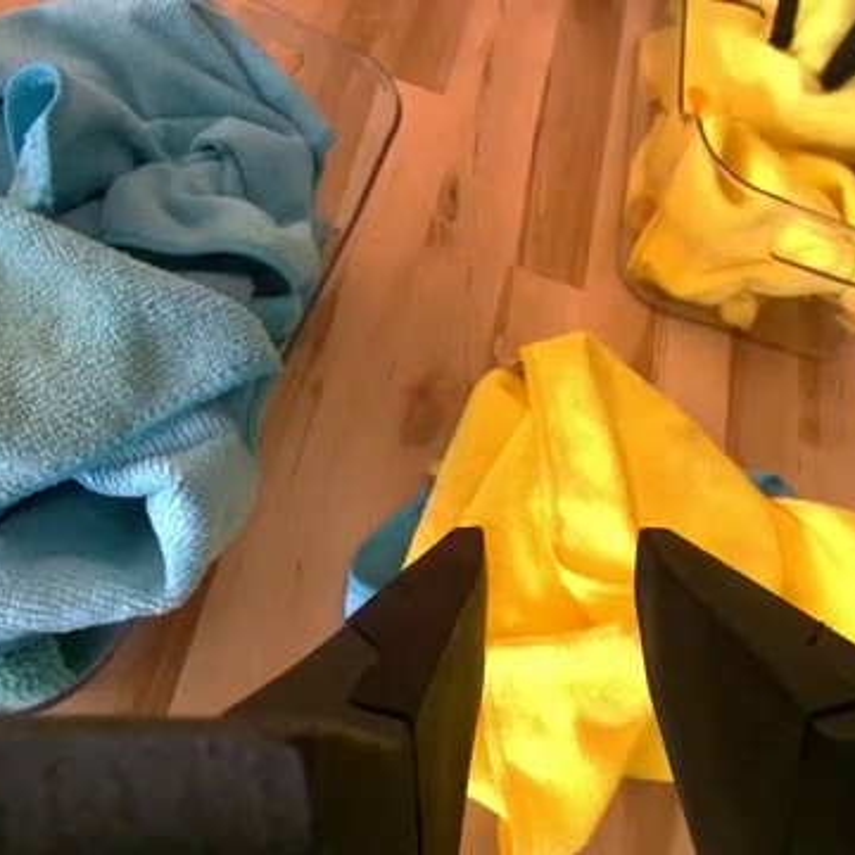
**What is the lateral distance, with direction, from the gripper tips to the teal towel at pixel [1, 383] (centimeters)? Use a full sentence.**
Laterally, the teal towel at pixel [1, 383] lies away from the gripper tips by 13.1 centimeters left.

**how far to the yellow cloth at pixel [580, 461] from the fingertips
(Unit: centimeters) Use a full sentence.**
The yellow cloth at pixel [580, 461] is located 21.9 centimeters from the end effector's fingertips.

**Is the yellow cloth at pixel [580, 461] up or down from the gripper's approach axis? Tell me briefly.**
Move down.

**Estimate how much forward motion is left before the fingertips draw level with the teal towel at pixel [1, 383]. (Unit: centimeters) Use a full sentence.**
Counting only the direction the gripper points, the teal towel at pixel [1, 383] is ahead of the jaw tips by 8.1 centimeters.

